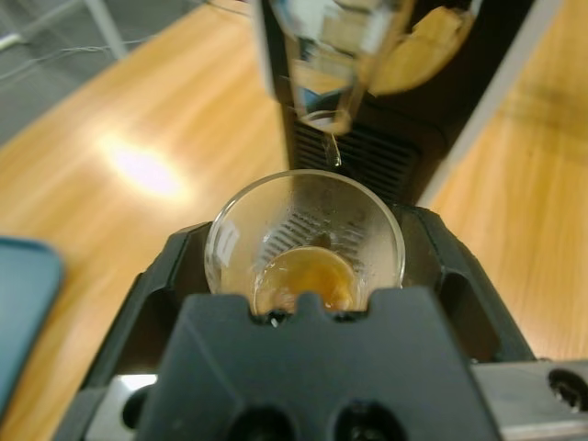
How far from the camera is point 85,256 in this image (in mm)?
228

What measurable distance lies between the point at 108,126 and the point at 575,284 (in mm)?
469

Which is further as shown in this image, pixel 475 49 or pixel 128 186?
pixel 128 186

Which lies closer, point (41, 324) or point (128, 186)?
point (41, 324)

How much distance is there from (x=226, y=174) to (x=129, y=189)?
0.093 m

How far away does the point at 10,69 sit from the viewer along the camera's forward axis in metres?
1.702

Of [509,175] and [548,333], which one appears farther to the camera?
[509,175]

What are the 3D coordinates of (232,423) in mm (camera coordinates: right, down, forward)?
(-10, 27, 40)

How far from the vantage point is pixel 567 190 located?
0.826 ft

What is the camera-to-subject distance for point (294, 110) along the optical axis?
13.5 centimetres

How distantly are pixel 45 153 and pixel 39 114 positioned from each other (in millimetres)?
1757

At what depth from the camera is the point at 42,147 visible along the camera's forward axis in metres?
0.289

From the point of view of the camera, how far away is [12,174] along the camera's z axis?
0.272 metres

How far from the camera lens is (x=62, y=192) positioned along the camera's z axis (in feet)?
0.852

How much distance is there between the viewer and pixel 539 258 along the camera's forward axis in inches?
8.70

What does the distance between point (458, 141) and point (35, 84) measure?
7.929ft

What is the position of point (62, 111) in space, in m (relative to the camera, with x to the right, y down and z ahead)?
(-0.281, -0.150, 0.316)
